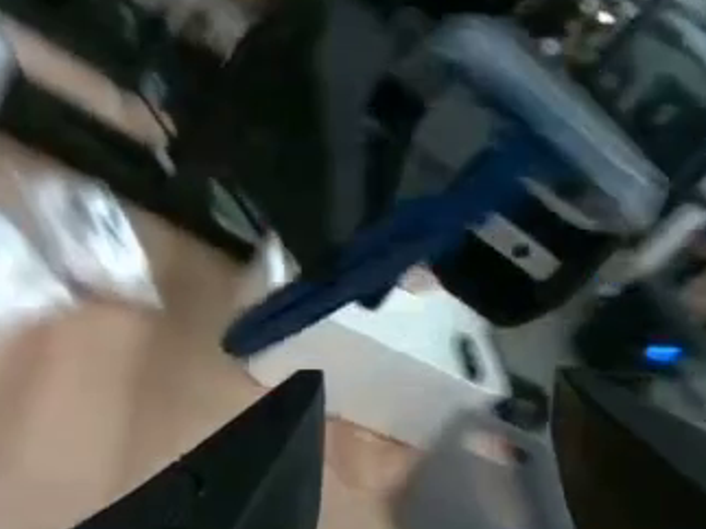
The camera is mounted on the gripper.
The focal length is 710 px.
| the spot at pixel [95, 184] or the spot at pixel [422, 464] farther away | spot at pixel [95, 184] |
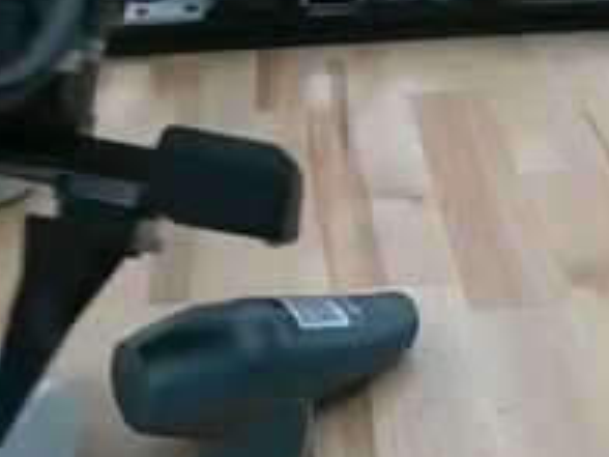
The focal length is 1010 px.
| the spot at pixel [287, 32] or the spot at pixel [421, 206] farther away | spot at pixel [287, 32] |
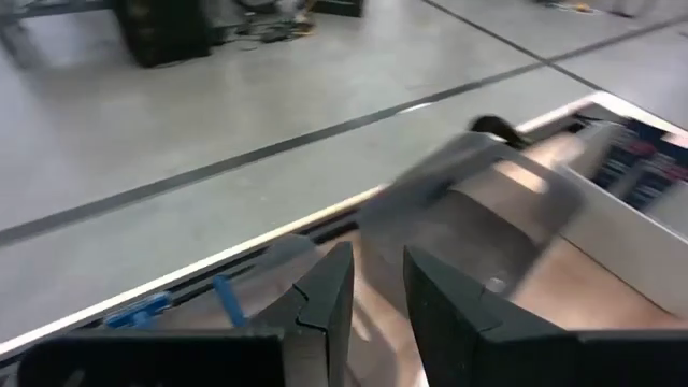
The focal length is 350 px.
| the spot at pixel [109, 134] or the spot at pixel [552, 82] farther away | spot at pixel [552, 82] |
